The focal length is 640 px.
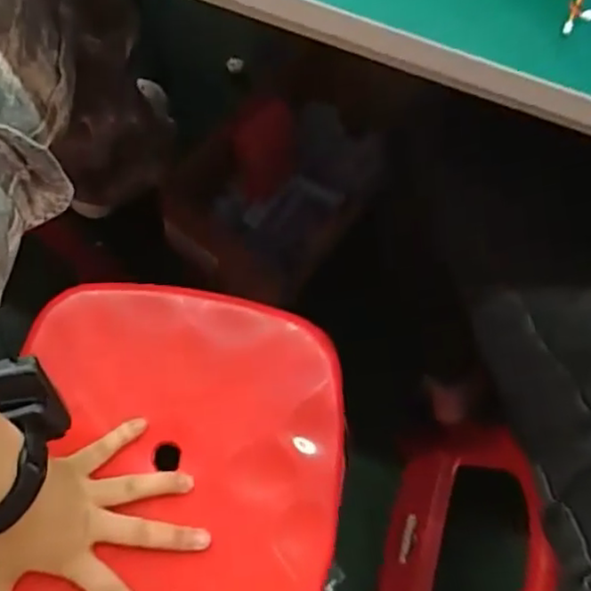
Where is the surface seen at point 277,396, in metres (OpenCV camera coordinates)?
(-0.018, 0.077, 0.518)

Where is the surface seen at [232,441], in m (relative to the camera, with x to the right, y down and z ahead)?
(-0.053, 0.111, 0.510)

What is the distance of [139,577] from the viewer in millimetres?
474

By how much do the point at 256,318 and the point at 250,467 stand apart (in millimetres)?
116

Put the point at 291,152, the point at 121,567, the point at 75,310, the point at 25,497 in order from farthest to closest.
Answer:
the point at 291,152
the point at 75,310
the point at 121,567
the point at 25,497

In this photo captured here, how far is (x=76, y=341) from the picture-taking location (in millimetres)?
516

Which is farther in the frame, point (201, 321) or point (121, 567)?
point (201, 321)

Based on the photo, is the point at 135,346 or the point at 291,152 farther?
the point at 291,152

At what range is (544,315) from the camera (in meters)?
0.46

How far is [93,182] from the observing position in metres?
0.94

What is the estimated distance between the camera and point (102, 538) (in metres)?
0.47

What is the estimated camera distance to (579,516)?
0.46 m

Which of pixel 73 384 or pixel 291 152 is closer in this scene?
pixel 73 384

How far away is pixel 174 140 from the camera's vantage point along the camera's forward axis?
0.82 metres

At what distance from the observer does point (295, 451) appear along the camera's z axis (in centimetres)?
50.9

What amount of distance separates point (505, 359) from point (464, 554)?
2.015 feet

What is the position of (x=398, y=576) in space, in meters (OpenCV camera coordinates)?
(0.117, 0.337, 0.840)

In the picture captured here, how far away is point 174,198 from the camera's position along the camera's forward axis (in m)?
0.87

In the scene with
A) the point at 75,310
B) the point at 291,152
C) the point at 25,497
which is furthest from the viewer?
the point at 291,152

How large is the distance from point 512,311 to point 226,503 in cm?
25.3

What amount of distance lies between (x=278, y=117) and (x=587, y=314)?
704 millimetres

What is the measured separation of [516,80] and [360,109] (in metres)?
0.75
